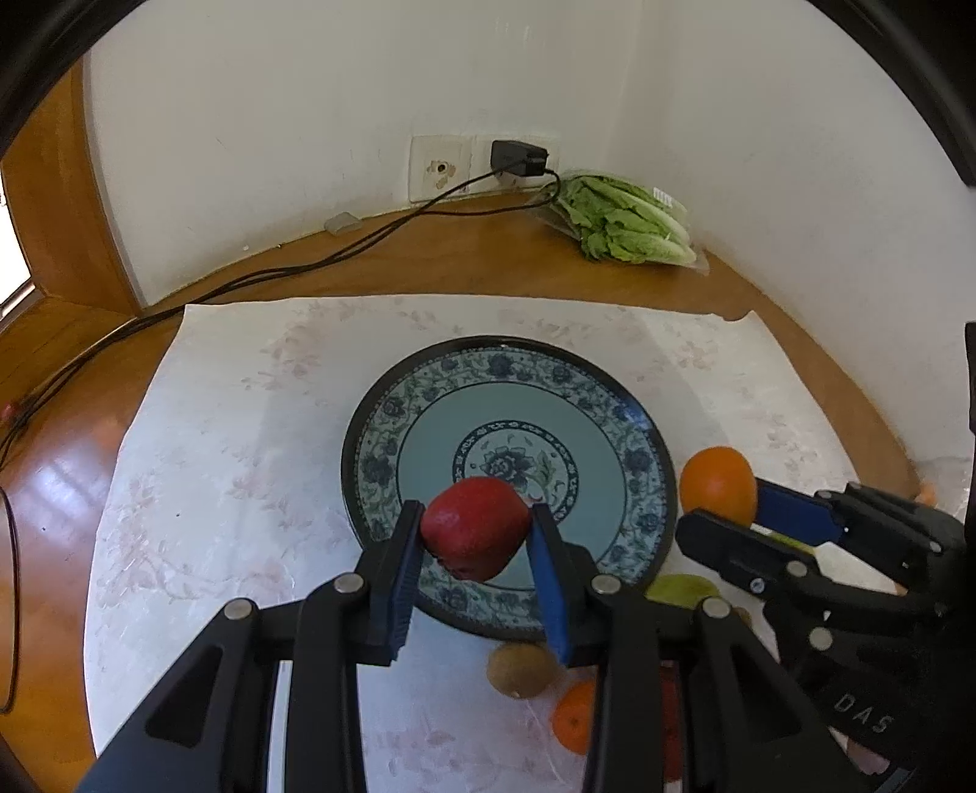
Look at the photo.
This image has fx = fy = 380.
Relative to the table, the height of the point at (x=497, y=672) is 1.7 centimetres.
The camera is 17.0 centimetres above the table.
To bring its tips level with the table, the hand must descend 4.7 centimetres.
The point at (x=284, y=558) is 0.0 centimetres above the table.
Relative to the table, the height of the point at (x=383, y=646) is 8.8 centimetres.
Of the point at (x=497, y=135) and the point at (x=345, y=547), the point at (x=345, y=547) is lower.
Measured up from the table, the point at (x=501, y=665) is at 1.8 centimetres.
